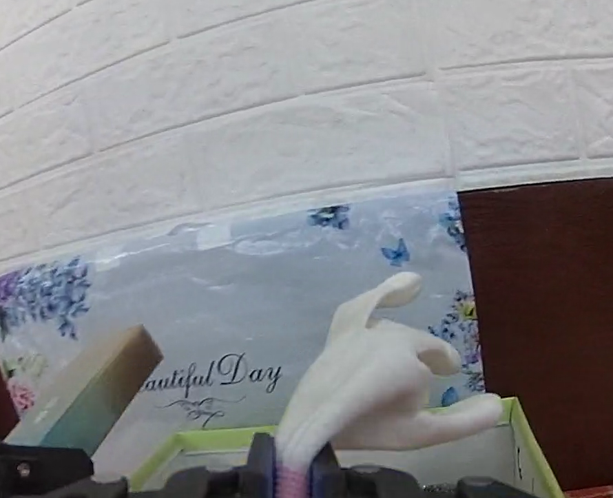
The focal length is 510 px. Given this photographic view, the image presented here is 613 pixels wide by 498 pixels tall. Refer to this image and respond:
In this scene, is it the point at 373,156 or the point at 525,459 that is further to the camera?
the point at 373,156

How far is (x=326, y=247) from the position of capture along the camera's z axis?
374mm

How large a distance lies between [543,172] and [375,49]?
6.00 inches

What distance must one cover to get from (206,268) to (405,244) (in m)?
0.155

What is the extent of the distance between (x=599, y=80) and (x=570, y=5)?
0.201ft

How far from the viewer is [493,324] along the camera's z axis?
1.149 ft

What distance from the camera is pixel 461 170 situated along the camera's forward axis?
36.3cm

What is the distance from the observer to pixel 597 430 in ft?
1.103

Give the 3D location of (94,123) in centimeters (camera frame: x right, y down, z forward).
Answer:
(-19.3, -12.1, 43.6)

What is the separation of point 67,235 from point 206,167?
0.164 meters

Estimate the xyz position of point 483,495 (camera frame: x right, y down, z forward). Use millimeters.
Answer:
(32, 43, 79)

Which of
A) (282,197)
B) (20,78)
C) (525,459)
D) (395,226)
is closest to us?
(525,459)

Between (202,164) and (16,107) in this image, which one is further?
(16,107)

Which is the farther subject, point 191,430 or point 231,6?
point 191,430

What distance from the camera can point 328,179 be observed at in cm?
39.1

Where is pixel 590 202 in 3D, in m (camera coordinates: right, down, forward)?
(0.199, -0.039, 0.321)

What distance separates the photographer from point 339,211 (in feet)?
1.220

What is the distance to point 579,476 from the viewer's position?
345mm

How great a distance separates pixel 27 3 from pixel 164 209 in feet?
0.922

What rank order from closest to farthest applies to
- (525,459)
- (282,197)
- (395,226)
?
(525,459), (395,226), (282,197)

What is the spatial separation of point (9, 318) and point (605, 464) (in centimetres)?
58.1

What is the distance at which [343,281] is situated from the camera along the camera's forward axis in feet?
1.228

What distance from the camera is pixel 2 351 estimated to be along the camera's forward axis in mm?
479
